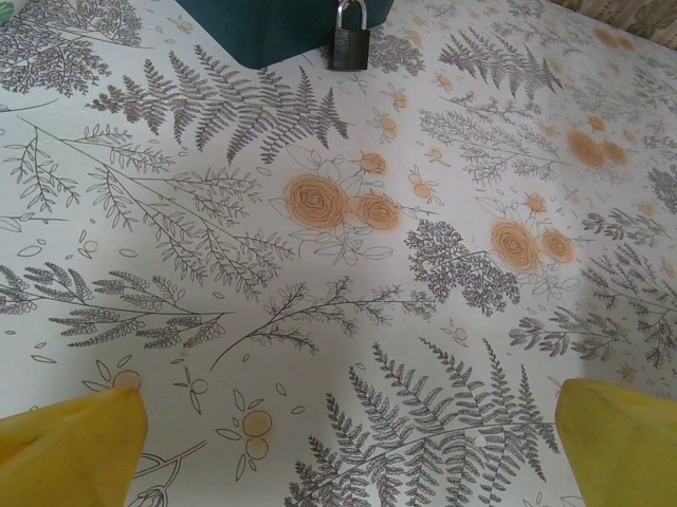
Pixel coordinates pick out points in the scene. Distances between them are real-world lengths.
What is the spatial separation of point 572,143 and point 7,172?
43.0 centimetres

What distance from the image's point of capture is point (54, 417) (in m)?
0.077

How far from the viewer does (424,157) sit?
304 mm

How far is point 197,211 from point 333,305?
0.089 meters

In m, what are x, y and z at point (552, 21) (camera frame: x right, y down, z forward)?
(0.262, -0.290, 0.508)

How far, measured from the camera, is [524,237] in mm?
301

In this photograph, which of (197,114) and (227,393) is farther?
(197,114)

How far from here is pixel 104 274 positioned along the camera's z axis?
0.623ft

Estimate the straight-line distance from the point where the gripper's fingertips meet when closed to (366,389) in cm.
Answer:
11.9

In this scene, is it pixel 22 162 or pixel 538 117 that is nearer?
pixel 22 162

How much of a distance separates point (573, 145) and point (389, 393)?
1.036 ft

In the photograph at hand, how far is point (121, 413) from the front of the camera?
8.6cm

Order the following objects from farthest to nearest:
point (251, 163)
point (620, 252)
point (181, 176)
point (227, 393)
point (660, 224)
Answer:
point (660, 224) → point (620, 252) → point (251, 163) → point (181, 176) → point (227, 393)

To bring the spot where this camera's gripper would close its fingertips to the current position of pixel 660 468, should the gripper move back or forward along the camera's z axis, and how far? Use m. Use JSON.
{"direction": "back", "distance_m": 0.029}

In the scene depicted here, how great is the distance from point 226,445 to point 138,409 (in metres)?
0.093

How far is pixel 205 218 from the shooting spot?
8.71 inches

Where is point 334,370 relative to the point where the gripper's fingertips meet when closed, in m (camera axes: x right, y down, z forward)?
(-0.005, 0.024, 0.112)

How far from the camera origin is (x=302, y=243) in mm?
234

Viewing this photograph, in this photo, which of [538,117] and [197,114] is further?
[538,117]

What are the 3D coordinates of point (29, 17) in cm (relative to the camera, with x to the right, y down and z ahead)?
(-18.6, -14.1, 24.3)

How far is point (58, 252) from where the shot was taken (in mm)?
187

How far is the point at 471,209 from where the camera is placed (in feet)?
0.969

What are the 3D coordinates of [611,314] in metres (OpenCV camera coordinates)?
(0.195, 0.043, 0.294)

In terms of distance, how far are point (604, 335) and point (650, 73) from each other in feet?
1.480

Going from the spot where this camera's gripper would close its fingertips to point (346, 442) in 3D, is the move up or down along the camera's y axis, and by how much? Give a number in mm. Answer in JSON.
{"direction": "down", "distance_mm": 54}

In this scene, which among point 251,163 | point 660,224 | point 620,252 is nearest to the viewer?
point 251,163

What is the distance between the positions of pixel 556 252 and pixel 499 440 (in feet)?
0.502
